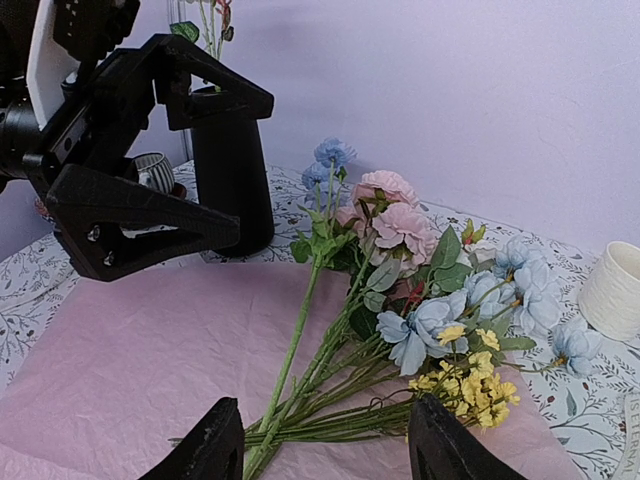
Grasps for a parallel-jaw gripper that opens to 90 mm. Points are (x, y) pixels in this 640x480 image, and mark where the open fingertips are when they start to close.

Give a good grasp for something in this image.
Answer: [[555, 326], [598, 369]]

